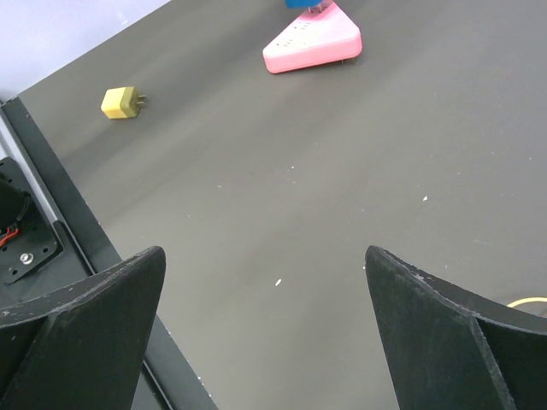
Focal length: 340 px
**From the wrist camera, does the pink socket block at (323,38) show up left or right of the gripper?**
right

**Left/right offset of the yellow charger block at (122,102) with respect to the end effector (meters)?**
0.209 m to the left

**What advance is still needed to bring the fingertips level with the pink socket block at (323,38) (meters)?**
0.387 m

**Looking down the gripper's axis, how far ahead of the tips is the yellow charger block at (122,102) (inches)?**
13.3 in

